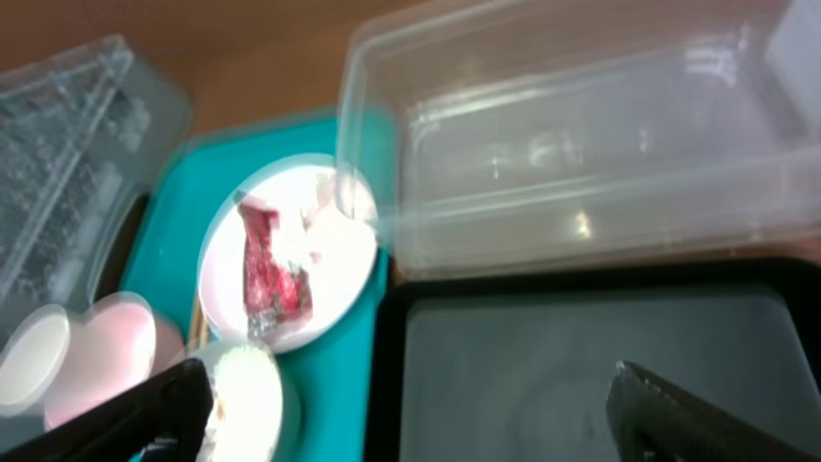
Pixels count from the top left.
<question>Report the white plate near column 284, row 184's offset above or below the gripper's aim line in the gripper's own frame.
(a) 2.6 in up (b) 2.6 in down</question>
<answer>(b)</answer>
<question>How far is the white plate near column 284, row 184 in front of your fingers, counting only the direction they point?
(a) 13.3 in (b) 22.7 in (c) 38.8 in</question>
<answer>(a)</answer>
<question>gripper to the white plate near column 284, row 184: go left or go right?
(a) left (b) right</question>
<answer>(a)</answer>
